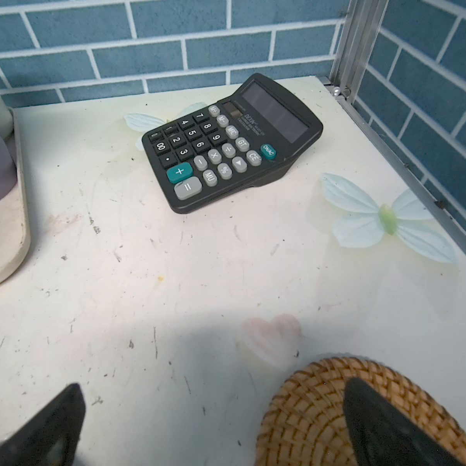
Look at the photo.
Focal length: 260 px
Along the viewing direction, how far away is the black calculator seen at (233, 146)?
246 mm

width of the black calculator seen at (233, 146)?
148 mm

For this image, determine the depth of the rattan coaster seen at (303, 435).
131 mm

